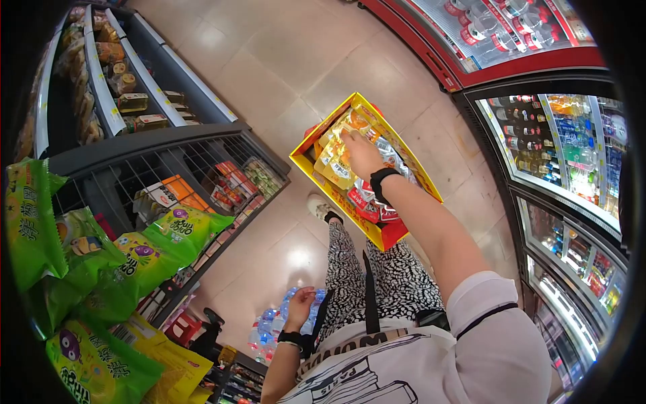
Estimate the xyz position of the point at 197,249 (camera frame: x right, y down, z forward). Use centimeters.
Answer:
(-18.1, 7.1, 25.9)

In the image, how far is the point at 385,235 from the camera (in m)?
0.546

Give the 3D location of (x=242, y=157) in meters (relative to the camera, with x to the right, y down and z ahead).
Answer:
(-0.320, -0.178, 0.788)

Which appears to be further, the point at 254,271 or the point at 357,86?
the point at 254,271

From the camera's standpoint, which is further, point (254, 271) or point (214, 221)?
point (254, 271)

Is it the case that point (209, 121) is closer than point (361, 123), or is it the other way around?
point (361, 123)

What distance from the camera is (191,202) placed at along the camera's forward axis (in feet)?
1.317

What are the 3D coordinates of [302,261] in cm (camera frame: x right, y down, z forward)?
(-11.8, 39.0, 130.4)

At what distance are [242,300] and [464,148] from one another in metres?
1.953

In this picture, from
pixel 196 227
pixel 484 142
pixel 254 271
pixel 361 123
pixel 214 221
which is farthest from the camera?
pixel 254 271

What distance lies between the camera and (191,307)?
1.577 metres

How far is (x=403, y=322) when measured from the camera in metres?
0.300

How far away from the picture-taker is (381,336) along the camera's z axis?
0.253 m

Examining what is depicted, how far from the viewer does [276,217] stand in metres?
1.201

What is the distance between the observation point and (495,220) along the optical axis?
1.051 meters

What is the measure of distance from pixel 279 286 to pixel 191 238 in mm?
1294

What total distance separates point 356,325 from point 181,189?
47.1 centimetres

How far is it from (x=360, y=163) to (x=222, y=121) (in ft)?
2.537

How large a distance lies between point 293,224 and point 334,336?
2.935ft

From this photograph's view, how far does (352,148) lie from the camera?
0.449 meters

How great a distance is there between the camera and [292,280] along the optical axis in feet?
4.510

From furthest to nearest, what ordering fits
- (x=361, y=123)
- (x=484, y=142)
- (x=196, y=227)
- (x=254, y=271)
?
(x=254, y=271), (x=484, y=142), (x=361, y=123), (x=196, y=227)

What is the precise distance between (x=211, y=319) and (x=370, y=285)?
1934 mm
